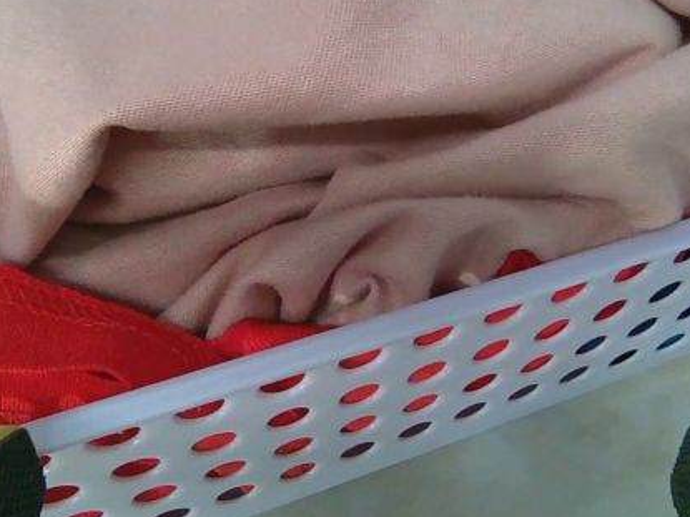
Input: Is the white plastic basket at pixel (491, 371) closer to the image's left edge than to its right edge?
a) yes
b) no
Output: b
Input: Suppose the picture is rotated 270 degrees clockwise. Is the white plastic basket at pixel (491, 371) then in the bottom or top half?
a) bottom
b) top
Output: b
